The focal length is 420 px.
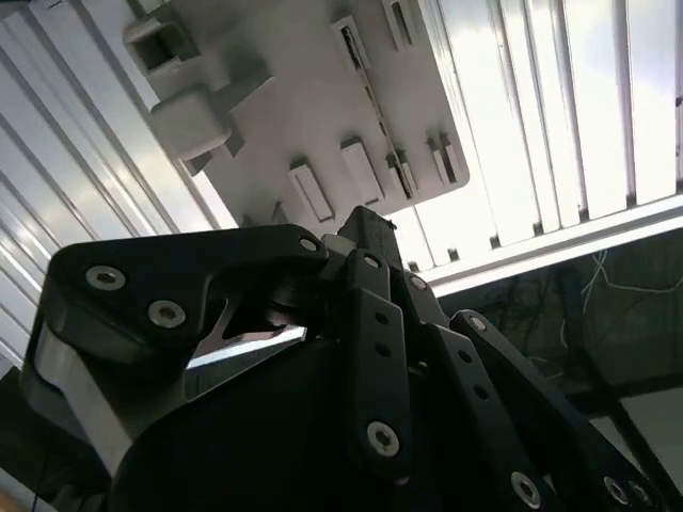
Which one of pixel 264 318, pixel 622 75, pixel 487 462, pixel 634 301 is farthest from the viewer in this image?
pixel 634 301

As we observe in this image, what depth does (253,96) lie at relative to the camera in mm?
326

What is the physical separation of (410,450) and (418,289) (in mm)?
66

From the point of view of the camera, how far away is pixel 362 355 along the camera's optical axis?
81mm

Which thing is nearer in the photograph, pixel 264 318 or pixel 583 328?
pixel 264 318

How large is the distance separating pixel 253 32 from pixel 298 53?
35 millimetres

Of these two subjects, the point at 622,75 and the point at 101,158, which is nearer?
the point at 622,75

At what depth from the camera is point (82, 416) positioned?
2.83 inches

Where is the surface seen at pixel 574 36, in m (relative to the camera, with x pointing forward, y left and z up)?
(0.303, -0.170, 0.156)

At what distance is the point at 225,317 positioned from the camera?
0.102 m

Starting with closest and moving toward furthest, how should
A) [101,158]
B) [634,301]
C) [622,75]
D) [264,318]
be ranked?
[264,318] < [622,75] < [101,158] < [634,301]

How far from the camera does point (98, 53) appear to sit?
1.052 ft

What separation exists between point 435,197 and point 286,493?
330mm

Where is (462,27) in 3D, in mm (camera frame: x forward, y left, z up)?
(303, -89, 163)

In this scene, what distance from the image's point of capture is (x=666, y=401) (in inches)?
59.76

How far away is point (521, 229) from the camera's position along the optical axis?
1.274ft

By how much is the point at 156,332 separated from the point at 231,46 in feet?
0.964

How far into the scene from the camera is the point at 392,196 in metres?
0.363

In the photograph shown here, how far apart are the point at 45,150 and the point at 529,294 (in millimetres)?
1376

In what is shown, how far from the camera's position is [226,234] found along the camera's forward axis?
0.103 m

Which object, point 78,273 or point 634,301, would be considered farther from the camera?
point 634,301

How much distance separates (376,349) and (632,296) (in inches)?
63.77

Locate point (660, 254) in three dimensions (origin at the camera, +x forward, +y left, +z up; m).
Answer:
(1.299, -0.995, -0.005)
